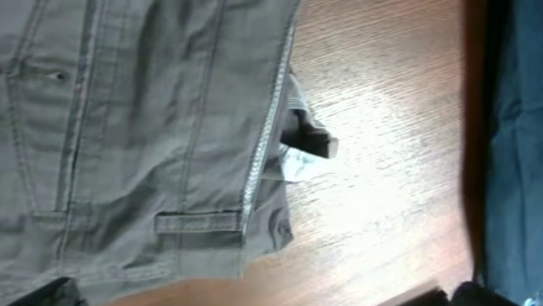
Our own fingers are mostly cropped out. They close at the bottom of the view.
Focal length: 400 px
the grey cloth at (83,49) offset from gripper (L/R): 10 cm left
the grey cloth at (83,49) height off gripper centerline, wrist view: 3 cm up
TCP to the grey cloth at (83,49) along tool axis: 14 cm
